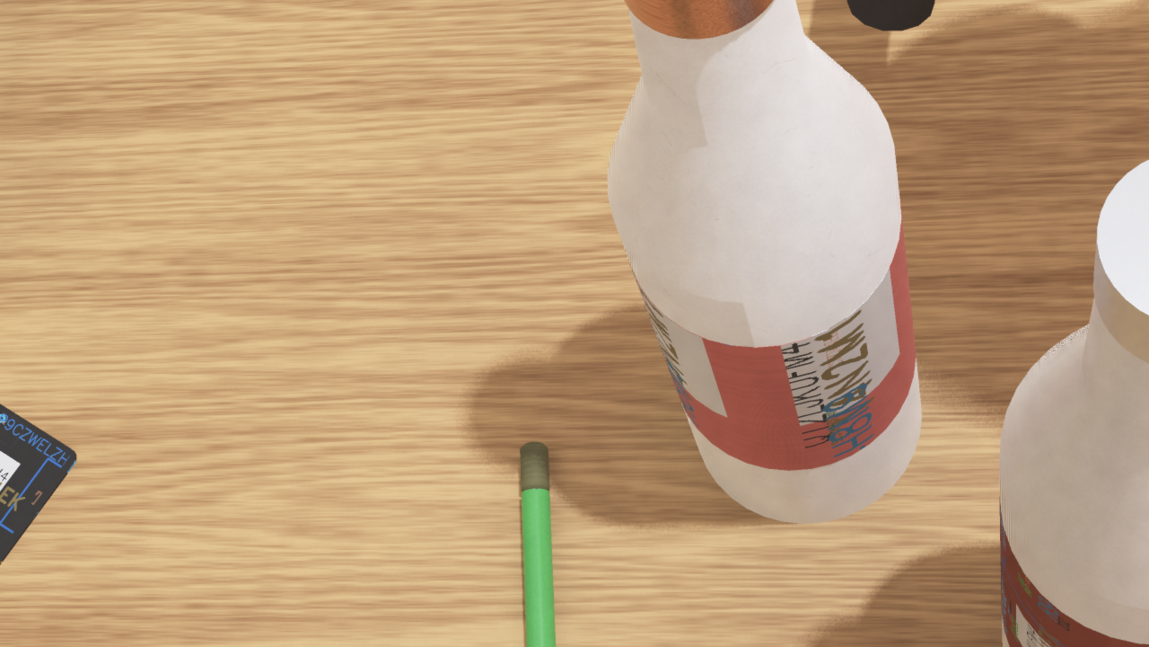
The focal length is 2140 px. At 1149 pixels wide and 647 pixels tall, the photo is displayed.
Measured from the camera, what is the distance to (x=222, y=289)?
0.616 meters

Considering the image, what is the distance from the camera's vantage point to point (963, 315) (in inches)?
22.48

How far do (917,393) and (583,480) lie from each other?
0.093m

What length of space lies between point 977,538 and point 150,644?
0.725ft

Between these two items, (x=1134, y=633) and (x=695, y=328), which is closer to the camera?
(x=1134, y=633)

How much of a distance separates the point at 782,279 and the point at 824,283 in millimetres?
10

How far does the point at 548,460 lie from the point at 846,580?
0.085 meters

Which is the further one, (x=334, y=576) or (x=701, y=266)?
(x=334, y=576)

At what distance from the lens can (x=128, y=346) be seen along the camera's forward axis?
24.19 inches

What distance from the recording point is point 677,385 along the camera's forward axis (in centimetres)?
51.2

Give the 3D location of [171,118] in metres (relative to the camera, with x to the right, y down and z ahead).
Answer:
(-0.121, -0.062, 0.644)

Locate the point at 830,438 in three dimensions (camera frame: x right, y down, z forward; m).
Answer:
(0.060, 0.027, 0.504)

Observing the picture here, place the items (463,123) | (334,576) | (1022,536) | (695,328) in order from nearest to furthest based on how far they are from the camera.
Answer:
1. (1022,536)
2. (695,328)
3. (334,576)
4. (463,123)

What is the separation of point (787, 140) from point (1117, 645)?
0.118 m

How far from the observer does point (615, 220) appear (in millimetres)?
444

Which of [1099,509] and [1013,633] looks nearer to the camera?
[1099,509]

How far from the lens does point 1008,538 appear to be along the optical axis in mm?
424

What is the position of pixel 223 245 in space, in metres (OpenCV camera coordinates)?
(-0.102, -0.023, 0.622)

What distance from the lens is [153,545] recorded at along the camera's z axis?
587 mm

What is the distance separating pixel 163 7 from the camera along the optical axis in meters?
0.662

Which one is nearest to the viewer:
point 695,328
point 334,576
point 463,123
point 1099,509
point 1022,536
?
point 1099,509

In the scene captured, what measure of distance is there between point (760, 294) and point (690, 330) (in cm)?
2.9

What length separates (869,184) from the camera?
1.402 feet
